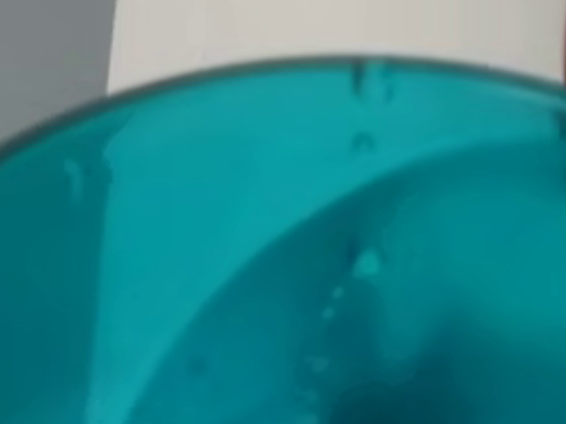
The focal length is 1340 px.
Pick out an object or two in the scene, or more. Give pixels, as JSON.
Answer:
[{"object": "teal cup", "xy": [343, 391]}]

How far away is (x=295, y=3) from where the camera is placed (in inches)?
11.56

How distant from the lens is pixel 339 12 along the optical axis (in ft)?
0.931

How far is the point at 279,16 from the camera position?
296 mm

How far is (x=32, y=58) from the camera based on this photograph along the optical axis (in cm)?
38.9

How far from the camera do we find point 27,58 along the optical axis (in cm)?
38.8

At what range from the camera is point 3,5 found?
38.2cm

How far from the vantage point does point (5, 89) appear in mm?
384
